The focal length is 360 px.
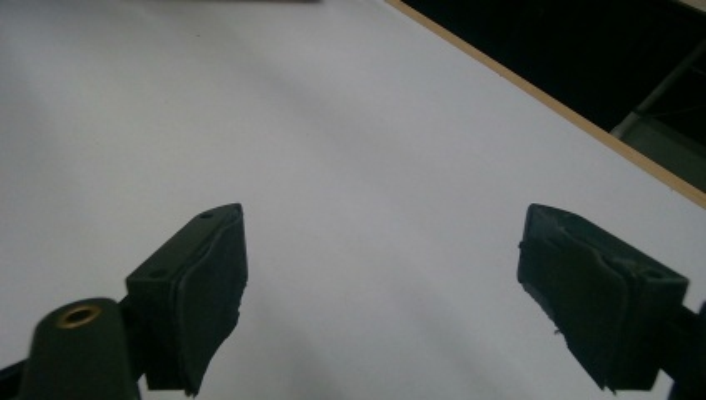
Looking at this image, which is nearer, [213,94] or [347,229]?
[347,229]

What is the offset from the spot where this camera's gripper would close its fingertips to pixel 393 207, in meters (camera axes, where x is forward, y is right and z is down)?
(0.102, 0.016, -0.002)

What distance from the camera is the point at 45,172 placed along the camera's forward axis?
16.8 cm

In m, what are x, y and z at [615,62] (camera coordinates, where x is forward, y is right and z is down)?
(1.311, 0.959, -0.501)

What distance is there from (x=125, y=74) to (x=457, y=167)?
0.23 metres

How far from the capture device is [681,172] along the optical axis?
4.373ft

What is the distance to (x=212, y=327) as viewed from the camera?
74 mm

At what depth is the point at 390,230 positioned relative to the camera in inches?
7.90

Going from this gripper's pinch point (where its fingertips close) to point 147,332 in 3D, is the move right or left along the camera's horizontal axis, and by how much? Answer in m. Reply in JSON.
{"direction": "left", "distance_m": 0.045}

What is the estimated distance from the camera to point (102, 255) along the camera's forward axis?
0.485 ft

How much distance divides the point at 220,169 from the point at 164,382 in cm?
14.7

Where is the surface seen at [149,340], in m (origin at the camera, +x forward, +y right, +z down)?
(0.064, -0.036, 0.025)

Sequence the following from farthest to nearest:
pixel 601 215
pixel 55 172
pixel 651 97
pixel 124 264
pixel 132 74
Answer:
1. pixel 651 97
2. pixel 601 215
3. pixel 132 74
4. pixel 55 172
5. pixel 124 264

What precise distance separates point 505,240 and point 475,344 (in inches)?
3.06

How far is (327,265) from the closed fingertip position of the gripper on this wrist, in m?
0.07

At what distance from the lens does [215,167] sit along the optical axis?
198 millimetres

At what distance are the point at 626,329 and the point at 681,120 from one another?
1.74 m

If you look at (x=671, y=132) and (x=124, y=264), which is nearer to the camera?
(x=124, y=264)

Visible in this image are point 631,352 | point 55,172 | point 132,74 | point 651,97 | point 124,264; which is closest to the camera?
point 631,352

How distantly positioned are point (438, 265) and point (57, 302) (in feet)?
0.54

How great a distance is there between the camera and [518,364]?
165mm

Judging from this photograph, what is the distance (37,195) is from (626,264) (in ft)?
0.69

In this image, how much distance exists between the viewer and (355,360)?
14.7 centimetres

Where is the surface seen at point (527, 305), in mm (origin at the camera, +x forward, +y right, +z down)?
(190, 92, 56)

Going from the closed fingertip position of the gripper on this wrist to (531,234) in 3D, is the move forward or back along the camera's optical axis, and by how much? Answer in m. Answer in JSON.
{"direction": "back", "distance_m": 0.021}

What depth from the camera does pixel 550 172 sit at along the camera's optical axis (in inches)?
11.48
